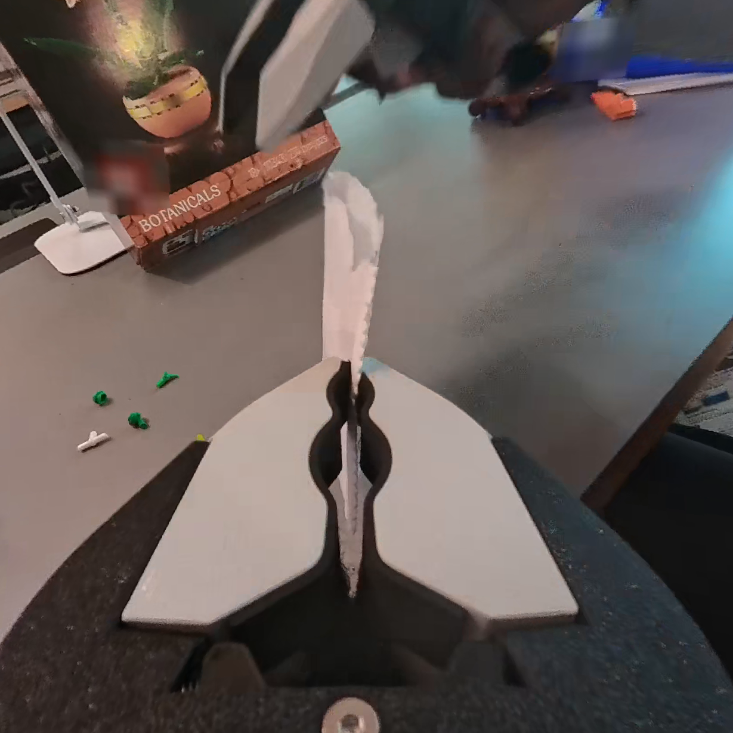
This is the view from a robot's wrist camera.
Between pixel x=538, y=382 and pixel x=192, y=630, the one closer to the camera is pixel x=192, y=630.
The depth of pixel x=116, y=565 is sixty-nine millimetres.
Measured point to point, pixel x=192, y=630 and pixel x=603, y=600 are fifty-six millimetres apart.
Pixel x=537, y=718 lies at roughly forty-eight millimetres from the camera.
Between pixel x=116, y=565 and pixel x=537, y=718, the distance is fifty-nine millimetres.
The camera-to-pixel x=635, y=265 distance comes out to two hundred sixty-four millimetres.
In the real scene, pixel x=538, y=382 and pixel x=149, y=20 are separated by three hundred seventy-two millimetres, point to point.
